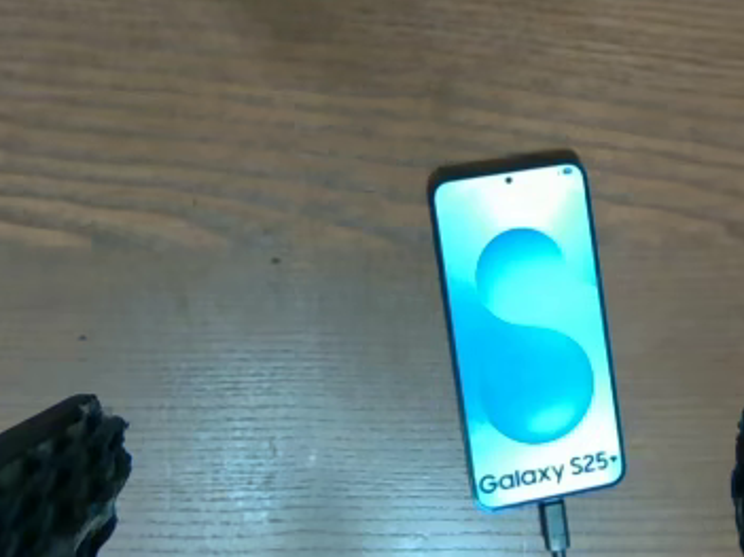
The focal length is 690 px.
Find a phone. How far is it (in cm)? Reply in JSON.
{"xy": [522, 289], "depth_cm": 31.9}
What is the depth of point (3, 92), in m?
0.294
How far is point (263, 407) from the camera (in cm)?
31.1
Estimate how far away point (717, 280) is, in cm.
34.4
